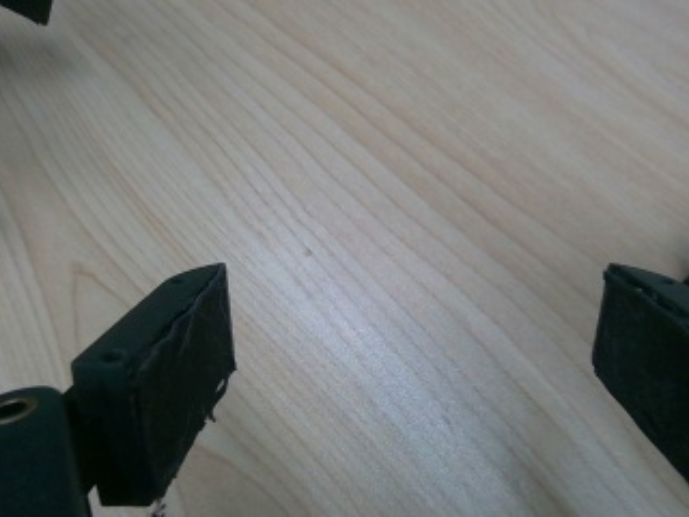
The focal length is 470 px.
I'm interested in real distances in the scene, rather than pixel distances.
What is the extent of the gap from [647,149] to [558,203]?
4.5 centimetres

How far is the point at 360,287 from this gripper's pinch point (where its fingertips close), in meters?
0.04

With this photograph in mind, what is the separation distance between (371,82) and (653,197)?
0.12 meters

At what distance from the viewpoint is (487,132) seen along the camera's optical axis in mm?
182

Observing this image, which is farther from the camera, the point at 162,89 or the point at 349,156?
the point at 162,89

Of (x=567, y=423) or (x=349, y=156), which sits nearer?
(x=567, y=423)

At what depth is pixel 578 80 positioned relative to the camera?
0.631 feet

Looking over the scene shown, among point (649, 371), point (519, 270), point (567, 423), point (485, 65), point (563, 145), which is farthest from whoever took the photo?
point (485, 65)

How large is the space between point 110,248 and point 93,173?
40mm

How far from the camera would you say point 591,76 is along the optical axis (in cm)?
19.3

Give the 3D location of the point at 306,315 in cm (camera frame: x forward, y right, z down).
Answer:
(15.0, -1.2, 1.8)

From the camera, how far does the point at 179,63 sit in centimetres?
22.5

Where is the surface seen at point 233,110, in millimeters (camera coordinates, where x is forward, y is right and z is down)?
(203, -47, -63)

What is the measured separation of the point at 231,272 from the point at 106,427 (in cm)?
9.8

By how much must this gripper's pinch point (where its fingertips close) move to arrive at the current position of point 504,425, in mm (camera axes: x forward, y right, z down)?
(15, 29, 38)

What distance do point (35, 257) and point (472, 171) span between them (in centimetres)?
16.1

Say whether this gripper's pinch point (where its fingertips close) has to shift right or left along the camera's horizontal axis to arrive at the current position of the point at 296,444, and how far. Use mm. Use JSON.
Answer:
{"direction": "left", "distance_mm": 29}

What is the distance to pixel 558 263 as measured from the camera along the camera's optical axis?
0.15 meters

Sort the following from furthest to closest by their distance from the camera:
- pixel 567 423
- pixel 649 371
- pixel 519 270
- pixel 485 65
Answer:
pixel 485 65 → pixel 519 270 → pixel 567 423 → pixel 649 371

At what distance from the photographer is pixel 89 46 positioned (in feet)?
0.78

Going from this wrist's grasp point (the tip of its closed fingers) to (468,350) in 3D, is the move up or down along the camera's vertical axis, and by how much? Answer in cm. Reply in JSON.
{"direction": "down", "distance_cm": 1.9}

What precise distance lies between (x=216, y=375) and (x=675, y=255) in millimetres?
146

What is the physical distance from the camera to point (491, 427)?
12.6 centimetres

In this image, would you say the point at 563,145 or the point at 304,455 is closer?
the point at 304,455

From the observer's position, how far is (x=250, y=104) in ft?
0.67

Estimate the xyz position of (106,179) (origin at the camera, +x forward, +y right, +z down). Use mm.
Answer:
(189, -93, -31)

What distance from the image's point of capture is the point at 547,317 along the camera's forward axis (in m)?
0.14
